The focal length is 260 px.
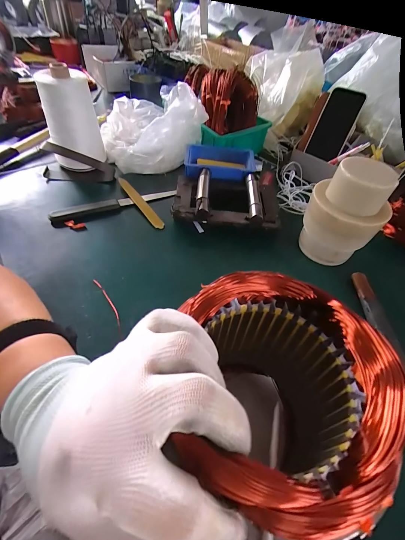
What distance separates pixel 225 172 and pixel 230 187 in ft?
0.107

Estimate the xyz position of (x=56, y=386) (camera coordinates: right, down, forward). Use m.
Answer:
(-0.092, 0.073, 0.165)

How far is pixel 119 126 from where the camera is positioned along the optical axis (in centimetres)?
60.8

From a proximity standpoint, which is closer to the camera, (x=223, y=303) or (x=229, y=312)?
(x=223, y=303)

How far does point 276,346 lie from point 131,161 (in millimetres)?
483

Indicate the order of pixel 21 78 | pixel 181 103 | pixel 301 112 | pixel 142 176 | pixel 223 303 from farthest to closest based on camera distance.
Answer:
pixel 21 78
pixel 301 112
pixel 142 176
pixel 181 103
pixel 223 303

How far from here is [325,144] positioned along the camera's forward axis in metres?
0.590

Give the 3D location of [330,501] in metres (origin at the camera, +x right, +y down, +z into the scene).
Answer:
(0.053, 0.097, 0.110)

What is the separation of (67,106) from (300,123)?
0.558 metres

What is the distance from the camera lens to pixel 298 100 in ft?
2.134

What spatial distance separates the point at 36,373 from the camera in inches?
7.13

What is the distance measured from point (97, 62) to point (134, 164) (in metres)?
0.687

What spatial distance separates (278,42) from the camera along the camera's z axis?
0.634 m

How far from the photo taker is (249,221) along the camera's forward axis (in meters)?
0.459

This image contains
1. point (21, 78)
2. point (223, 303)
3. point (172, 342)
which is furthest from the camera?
point (21, 78)

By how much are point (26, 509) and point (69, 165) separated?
58.4 cm

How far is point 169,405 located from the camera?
10.8 cm

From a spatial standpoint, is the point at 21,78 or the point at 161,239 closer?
the point at 161,239

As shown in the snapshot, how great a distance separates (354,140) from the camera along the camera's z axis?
590 millimetres

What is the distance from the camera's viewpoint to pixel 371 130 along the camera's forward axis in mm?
577

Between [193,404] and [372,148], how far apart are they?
0.631 meters

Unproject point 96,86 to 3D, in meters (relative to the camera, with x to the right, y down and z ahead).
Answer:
(-0.383, -0.659, 0.945)

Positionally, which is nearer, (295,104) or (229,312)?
(229,312)
